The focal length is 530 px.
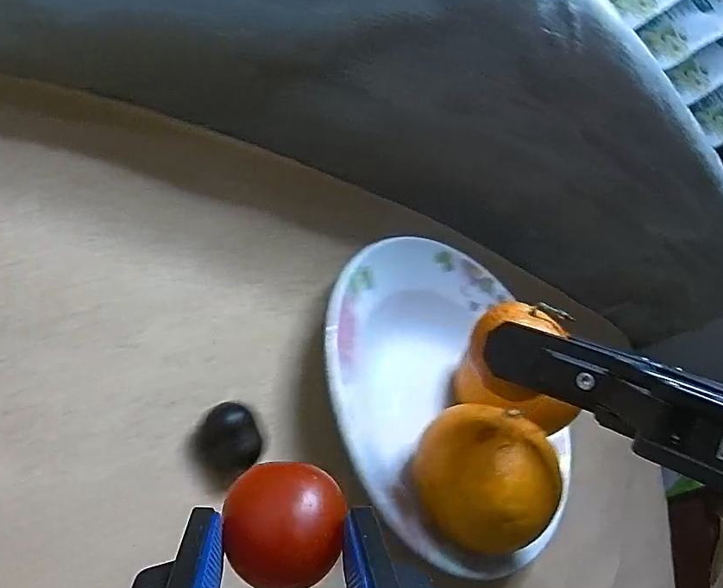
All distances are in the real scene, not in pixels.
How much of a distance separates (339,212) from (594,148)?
15.6 centimetres

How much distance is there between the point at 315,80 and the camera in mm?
215

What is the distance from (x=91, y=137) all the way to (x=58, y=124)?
18mm

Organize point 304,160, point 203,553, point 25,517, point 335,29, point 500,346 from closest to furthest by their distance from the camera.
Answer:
point 203,553, point 25,517, point 500,346, point 335,29, point 304,160

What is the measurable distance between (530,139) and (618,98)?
57 mm

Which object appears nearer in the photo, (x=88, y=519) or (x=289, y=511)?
(x=289, y=511)

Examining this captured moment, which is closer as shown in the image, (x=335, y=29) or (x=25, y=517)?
(x=25, y=517)

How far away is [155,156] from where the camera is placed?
9.01 inches

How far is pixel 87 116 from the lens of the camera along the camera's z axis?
210 mm

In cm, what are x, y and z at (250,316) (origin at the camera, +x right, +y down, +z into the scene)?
(-4.7, 0.9, 22.1)

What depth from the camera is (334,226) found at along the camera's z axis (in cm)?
28.1

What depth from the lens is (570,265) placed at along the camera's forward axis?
38.3 centimetres

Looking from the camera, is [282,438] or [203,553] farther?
[282,438]

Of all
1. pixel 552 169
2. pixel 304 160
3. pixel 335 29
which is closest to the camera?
pixel 335 29

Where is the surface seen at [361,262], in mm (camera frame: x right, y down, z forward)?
(0, -14, 235)

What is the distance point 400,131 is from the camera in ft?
0.822

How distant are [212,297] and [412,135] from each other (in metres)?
0.127

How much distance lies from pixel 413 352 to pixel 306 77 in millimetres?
144

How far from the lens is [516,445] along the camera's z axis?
203 millimetres

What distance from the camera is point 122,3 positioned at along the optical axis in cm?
16.5

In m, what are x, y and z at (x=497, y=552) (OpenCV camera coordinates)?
(0.060, 0.104, 0.195)

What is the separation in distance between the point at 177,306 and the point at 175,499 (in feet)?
0.254

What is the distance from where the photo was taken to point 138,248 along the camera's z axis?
20.2 cm
